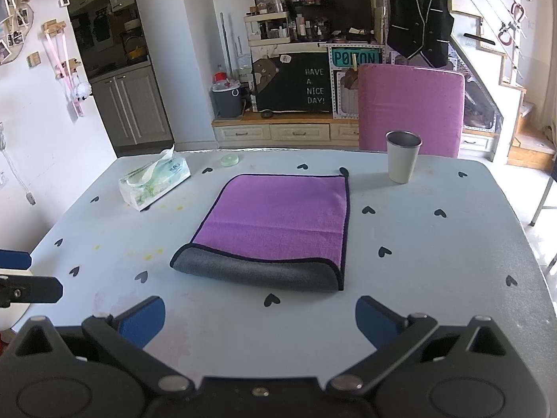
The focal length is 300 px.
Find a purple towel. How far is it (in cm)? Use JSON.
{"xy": [288, 223], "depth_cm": 57.4}
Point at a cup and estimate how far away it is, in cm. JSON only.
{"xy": [402, 144], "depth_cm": 60.4}
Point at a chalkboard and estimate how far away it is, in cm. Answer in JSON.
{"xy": [292, 81], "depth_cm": 207.2}
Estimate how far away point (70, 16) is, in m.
1.983
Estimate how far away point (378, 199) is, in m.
0.594
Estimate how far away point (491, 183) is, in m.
0.576
